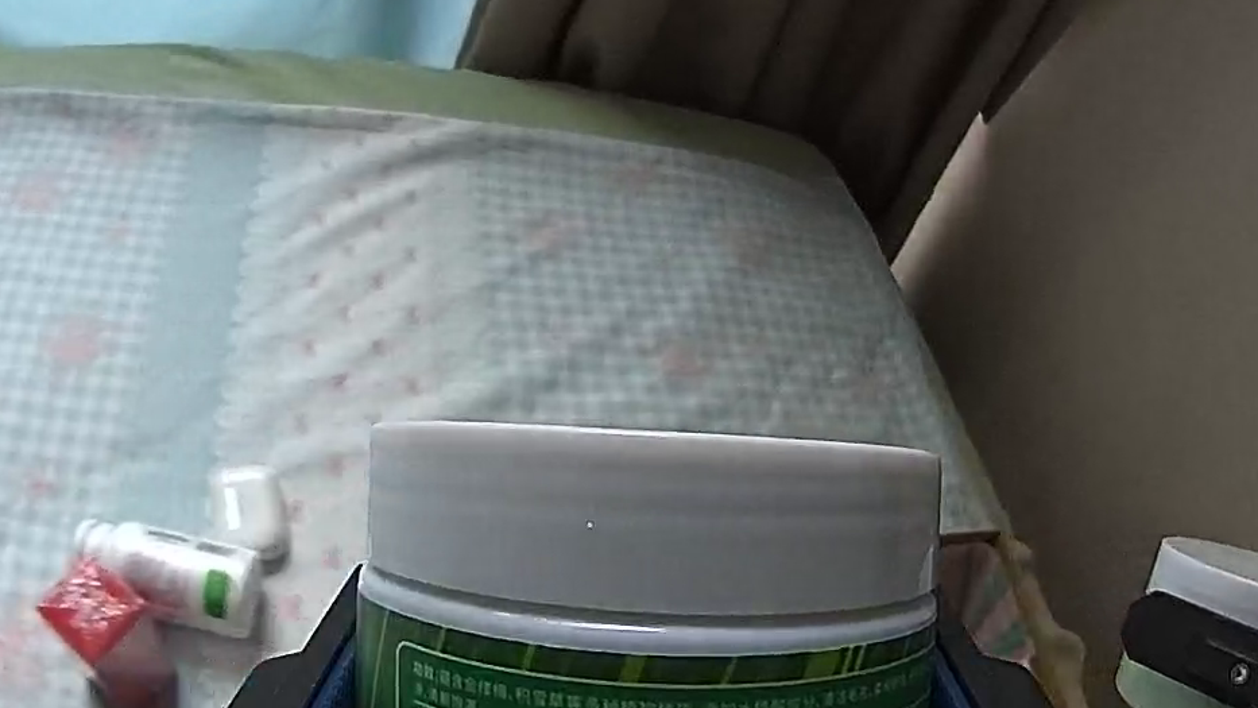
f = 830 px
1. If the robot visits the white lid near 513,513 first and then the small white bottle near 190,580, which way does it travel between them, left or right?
left
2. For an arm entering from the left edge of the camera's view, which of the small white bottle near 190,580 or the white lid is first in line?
the small white bottle
